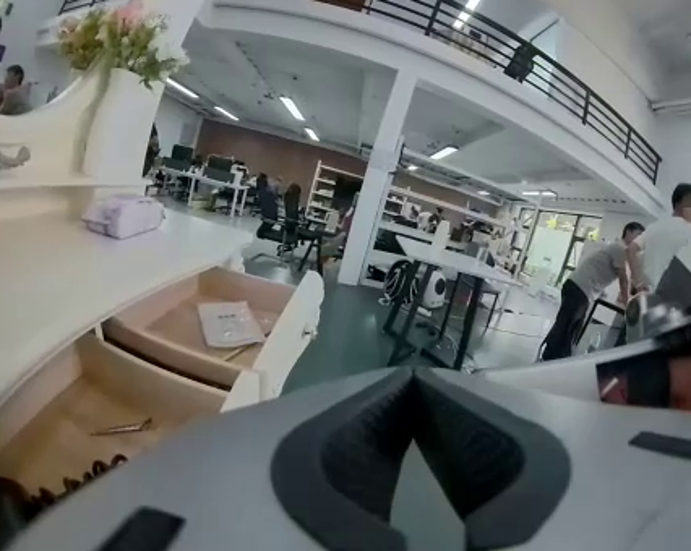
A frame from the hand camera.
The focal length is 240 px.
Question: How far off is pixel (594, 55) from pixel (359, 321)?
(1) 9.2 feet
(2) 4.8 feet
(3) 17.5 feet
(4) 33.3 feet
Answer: (3)

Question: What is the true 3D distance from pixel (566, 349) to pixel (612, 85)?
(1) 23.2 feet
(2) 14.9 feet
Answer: (2)

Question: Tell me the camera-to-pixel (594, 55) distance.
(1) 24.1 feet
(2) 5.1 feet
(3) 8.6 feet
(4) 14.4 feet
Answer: (2)

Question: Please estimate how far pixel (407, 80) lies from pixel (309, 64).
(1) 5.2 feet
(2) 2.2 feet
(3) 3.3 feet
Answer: (1)

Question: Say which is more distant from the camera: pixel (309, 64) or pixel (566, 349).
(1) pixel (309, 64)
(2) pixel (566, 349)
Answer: (1)

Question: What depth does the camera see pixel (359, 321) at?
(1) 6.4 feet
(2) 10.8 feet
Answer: (1)

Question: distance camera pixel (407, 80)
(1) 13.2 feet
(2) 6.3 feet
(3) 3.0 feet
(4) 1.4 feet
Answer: (2)

